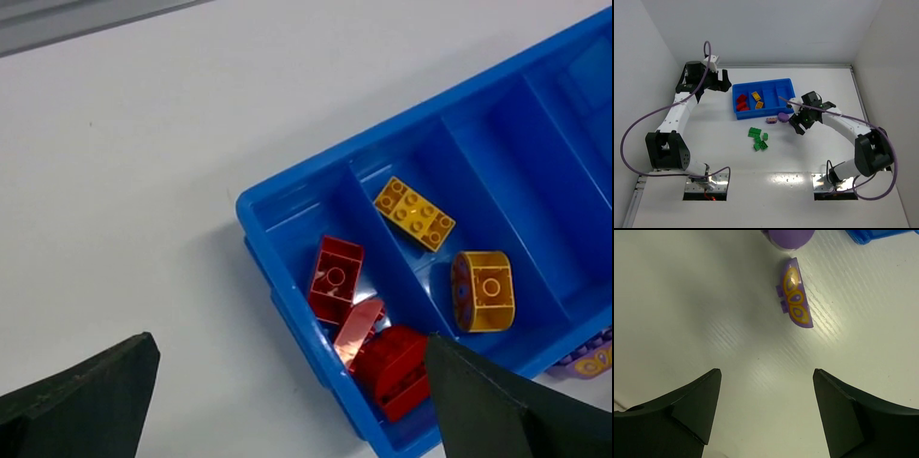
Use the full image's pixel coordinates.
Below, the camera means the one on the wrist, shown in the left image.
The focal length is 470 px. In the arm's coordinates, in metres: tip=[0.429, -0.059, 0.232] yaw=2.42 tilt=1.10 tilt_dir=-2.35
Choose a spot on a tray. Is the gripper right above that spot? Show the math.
Tray: at (263, 244)
Going straight down, the gripper lands at: (272, 375)
Error right in the picture: about -0.007 m
Error up in the picture: about 0.075 m
Picture right, in the arm's axes = (cos(yaw), sin(yaw)) = (cos(2.42), sin(2.42)) = (-0.751, 0.661)
Picture up, in the arm's axes = (-sin(yaw), cos(yaw)) = (-0.661, -0.751)
Move = error right * picture right + error up * picture up = -0.007 * (-0.751, 0.661) + 0.075 * (-0.661, -0.751) = (-0.044, -0.061) m
Goal = tip + move = (0.429, -0.059) + (-0.044, -0.061) = (0.385, -0.120) m
Length of the move = sqrt((-0.044)^2 + (-0.061)^2) = 0.075 m
Lined up (within 0.02 m)? 0.075 >= 0.02, so no
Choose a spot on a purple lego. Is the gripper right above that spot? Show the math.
Purple lego: at (600, 355)
Going straight down, the gripper lands at: (272, 375)
Error right in the picture: about 0.257 m
Error up in the picture: about 0.012 m
Picture right, in the arm's axes = (cos(yaw), sin(yaw)) = (cos(2.42), sin(2.42)) = (-0.751, 0.661)
Picture up, in the arm's axes = (-sin(yaw), cos(yaw)) = (-0.661, -0.751)
Move = error right * picture right + error up * picture up = 0.257 * (-0.751, 0.661) + 0.012 * (-0.661, -0.751) = (-0.201, 0.161) m
Goal = tip + move = (0.429, -0.059) + (-0.201, 0.161) = (0.228, 0.102) m
Length of the move = sqrt((-0.201)^2 + 0.161^2) = 0.258 m
Lined up (within 0.02 m)? 0.258 >= 0.02, so no
